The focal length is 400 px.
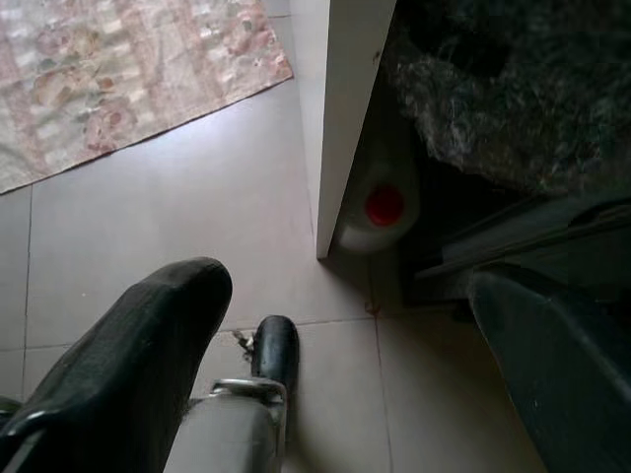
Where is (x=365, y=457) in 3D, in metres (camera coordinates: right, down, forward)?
(0.079, 0.359, 0.641)

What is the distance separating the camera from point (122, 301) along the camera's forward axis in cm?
7.2

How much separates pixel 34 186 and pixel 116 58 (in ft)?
0.941

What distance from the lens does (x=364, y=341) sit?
66.8cm

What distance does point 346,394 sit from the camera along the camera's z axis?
65.5 cm

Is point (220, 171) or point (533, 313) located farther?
point (220, 171)

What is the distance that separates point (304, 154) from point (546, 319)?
2.202ft

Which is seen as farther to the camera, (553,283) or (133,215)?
(133,215)

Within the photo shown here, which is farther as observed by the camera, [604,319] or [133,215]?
[133,215]

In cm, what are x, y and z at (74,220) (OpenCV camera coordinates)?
(-43.7, -2.8, 71.4)

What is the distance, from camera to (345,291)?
2.236 ft

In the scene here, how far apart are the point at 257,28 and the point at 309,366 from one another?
0.637 metres

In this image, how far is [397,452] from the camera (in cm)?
64.2

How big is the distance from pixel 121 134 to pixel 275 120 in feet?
0.945

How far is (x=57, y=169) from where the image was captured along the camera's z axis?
0.728 meters

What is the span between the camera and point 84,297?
693mm

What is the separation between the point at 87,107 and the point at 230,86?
27.3 cm

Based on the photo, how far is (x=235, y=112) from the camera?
740 mm

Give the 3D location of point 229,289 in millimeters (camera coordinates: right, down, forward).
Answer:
(-24, 15, 110)

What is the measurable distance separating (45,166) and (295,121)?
1.536 feet

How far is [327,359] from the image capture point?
2.179ft
